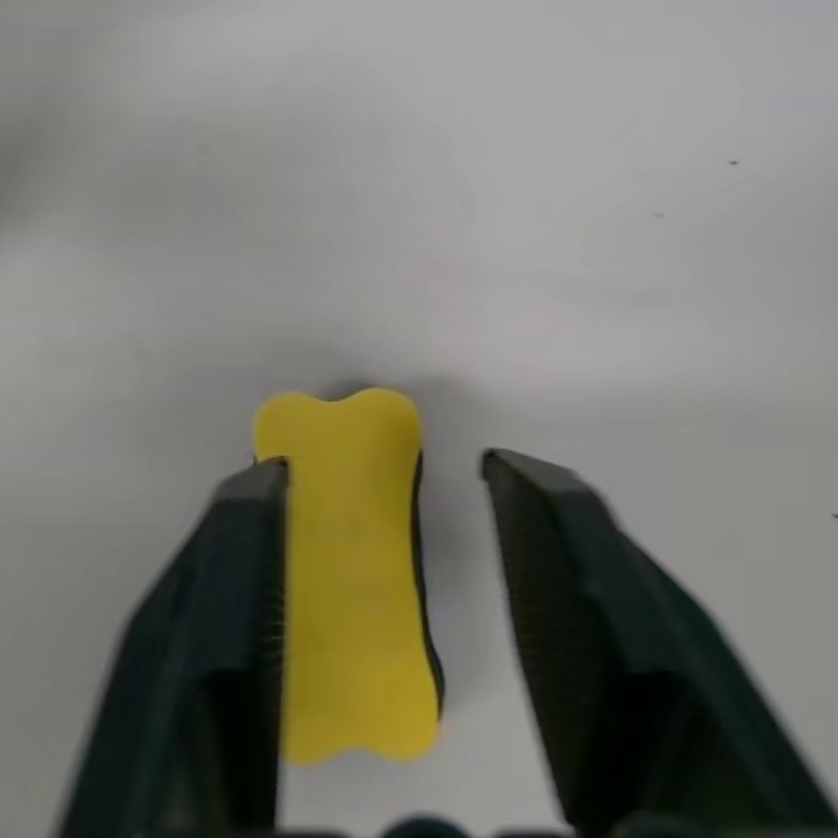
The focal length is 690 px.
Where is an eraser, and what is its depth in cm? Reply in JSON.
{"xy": [350, 594], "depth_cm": 11.1}
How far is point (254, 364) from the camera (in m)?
0.145
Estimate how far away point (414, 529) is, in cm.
11.6
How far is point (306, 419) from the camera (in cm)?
11.7
